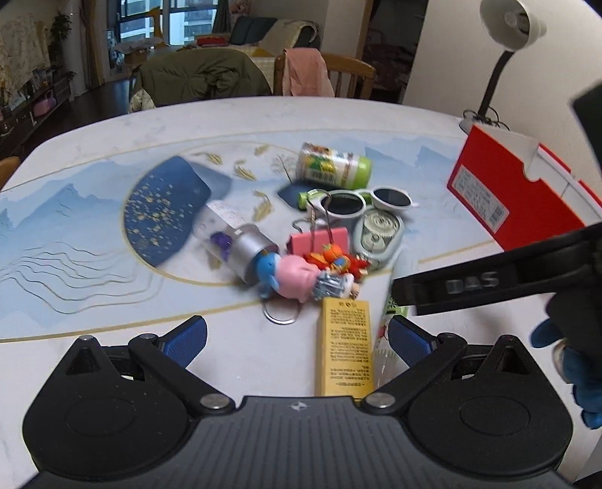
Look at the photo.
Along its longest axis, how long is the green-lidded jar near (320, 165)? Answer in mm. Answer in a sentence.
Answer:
It measures roughly 80 millimetres.
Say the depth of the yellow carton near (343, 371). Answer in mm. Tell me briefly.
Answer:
About 153 millimetres from the camera.
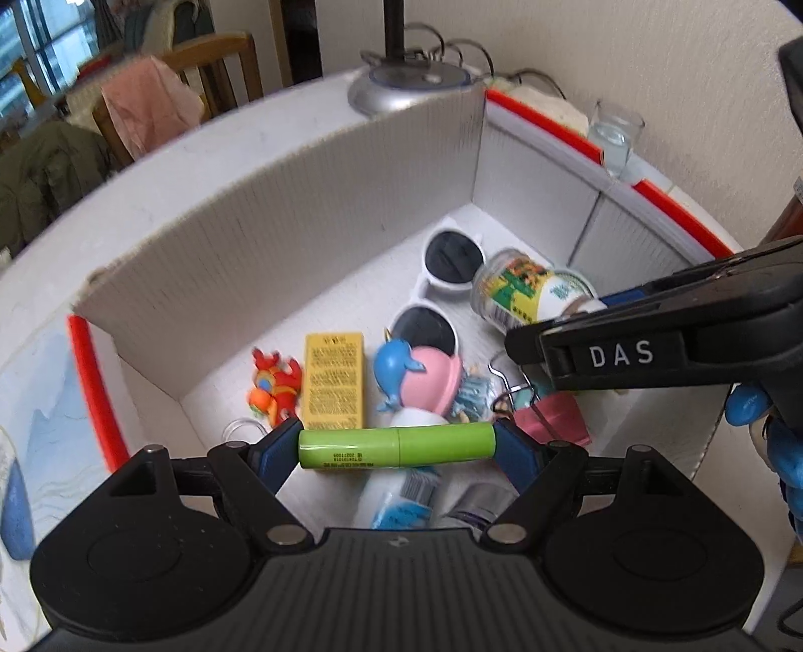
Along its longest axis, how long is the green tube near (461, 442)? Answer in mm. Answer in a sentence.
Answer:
It measures roughly 73 millimetres.
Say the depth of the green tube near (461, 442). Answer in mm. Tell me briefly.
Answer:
About 135 millimetres from the camera.
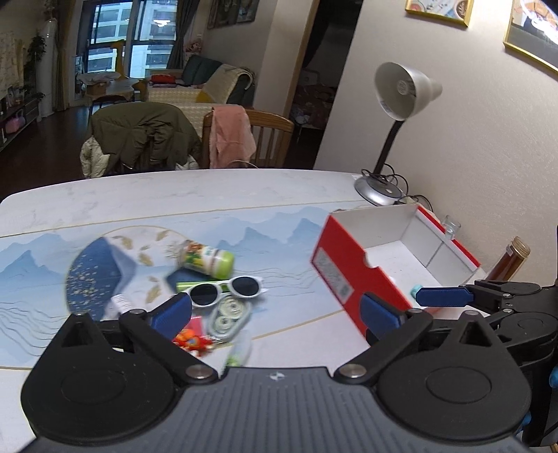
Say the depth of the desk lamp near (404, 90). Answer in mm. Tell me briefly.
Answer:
About 487 millimetres from the camera.
